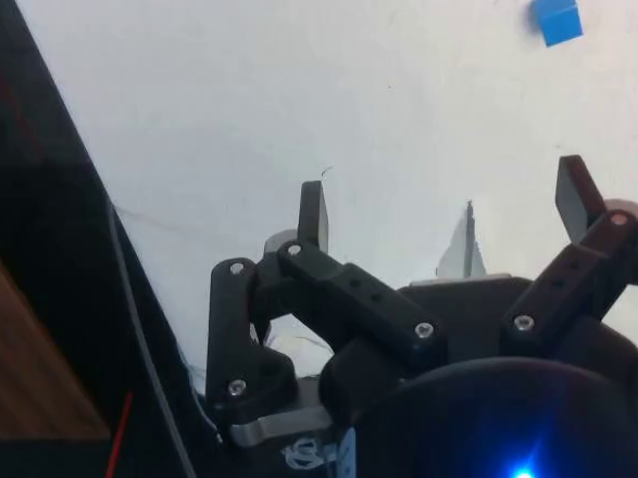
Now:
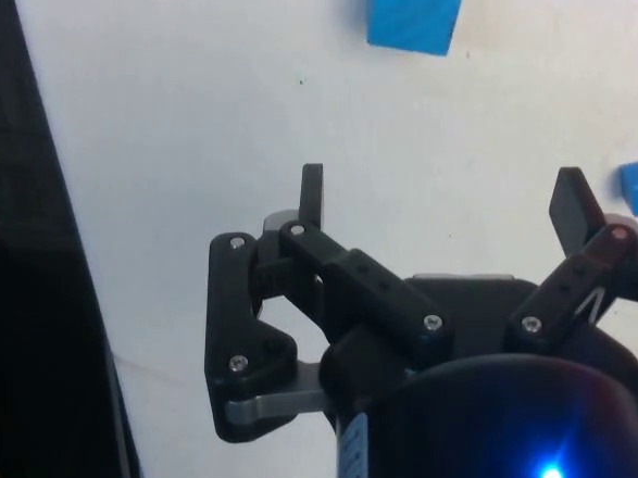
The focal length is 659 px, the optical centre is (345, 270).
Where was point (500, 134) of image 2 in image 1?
out of view
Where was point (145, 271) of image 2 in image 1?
[133, 143]
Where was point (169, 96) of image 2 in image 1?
out of view
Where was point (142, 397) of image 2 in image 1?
[158, 260]
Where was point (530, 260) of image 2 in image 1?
[469, 97]
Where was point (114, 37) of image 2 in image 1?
out of view
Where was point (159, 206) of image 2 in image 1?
[131, 81]
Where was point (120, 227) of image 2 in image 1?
[103, 104]
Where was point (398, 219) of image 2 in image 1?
[340, 71]
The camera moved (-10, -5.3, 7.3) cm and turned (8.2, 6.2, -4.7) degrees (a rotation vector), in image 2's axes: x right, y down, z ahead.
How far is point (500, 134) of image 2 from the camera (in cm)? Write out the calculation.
In image 1: out of view, so can't triangulate
Estimated depth: about 48.0 cm
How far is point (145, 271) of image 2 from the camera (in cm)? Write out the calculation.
In image 1: (133, 143)
Lens distortion: small
Without the rotation = (133, 143) rotated by (-8.2, -6.2, 4.7) degrees = (64, 215)
Parallax in x = 64 - 145 = -81 px
Pixels from centre = 64 - 345 = -281 px
Depth = (focal length * move right - pixels from centre * move ahead) / parallax = (659 * (-10) - (-281) * 7.3) / (-81) = (-6590 - (-2051.3)) / (-81) = -4538.7 / (-81) = 56.0 cm
